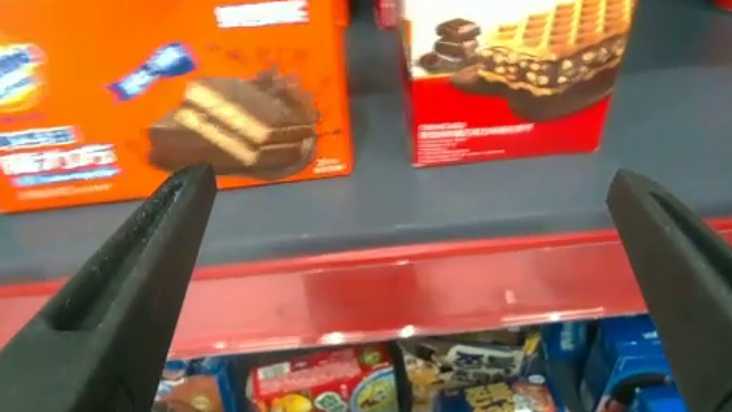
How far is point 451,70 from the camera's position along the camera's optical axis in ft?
0.747

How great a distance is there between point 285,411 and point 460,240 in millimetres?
372

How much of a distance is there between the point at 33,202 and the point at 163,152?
7.1cm

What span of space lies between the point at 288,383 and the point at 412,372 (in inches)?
4.83

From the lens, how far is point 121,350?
7.9 cm

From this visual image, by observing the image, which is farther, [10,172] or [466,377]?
[466,377]

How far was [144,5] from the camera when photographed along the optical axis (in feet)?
0.650

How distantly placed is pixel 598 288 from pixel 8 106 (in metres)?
0.261

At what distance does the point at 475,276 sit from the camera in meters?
0.217

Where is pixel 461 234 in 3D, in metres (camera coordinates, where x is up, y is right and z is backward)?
(-0.013, 0.042, -0.227)

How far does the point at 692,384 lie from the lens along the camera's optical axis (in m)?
0.092

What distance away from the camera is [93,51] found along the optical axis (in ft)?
0.678

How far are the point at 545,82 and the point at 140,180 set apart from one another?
194mm

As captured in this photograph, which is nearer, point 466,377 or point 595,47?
point 595,47

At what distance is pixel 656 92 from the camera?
12.36 inches

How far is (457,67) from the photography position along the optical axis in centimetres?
22.7

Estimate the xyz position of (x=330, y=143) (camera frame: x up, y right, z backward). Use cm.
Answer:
(2.9, -1.7, -24.3)

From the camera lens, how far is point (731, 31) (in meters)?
0.379

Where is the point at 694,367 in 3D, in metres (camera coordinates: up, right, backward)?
(-0.029, 0.059, -0.091)

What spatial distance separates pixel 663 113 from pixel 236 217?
24.3cm

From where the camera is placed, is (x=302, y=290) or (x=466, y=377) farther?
(x=466, y=377)

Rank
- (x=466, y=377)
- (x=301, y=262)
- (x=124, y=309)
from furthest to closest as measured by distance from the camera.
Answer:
(x=466, y=377)
(x=301, y=262)
(x=124, y=309)

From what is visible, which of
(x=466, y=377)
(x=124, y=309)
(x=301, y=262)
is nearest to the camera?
(x=124, y=309)
